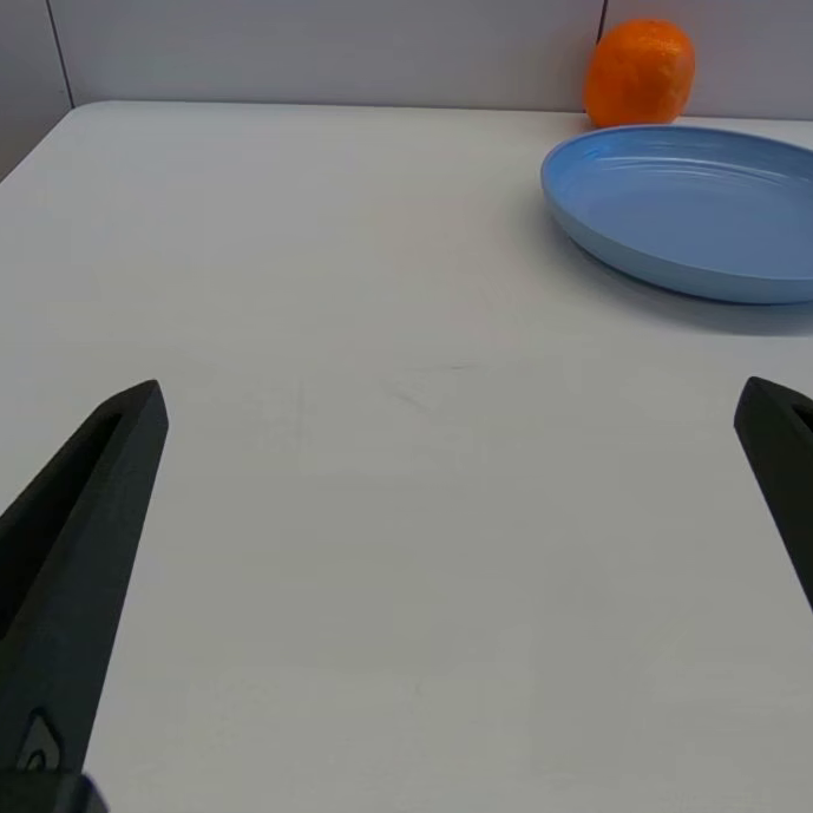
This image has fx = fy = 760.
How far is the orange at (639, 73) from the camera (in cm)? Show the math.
Real span ≈ 7.0 cm
Opposite edges: (588, 73), (694, 73)
Apparent span = 694 - 588 = 106 px
Depth = focal length × real span / apparent span = 760 × 7.0 / 106 = 50.2 cm
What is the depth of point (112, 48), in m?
0.56
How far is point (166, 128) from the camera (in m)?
0.55
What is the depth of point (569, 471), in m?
0.29
